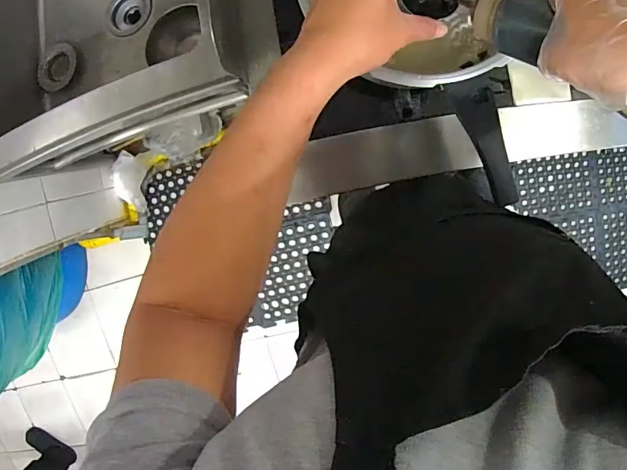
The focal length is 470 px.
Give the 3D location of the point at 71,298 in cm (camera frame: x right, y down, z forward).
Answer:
(-85.0, 18.8, 146.0)

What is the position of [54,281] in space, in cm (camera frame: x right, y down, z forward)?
(-80.3, 11.3, 127.0)

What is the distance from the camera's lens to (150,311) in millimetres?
337

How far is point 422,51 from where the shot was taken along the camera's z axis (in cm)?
53.6

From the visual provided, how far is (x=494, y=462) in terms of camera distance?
0.20 metres

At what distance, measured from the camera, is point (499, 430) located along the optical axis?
216 millimetres

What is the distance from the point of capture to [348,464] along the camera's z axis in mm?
196

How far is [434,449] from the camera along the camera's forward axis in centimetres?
20.2

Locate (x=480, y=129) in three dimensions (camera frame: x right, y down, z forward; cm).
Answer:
(17.1, -11.4, 46.4)

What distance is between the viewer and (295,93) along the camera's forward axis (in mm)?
352

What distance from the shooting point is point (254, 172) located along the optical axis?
1.171ft

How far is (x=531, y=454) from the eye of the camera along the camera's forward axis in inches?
7.63
